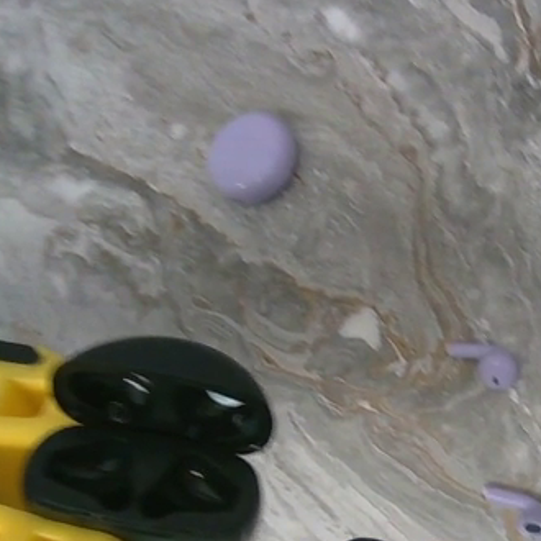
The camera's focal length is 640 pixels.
(1) From the camera's spot, on which side of the round lilac disc located at (251, 158) should I tell someone to look for the pale lilac earbud located at (484, 363), left or right?
Solution: Right.
(2) To centre the pale lilac earbud located at (484, 363) in the next shot, should the wrist yaw right or left?
Solution: Right.
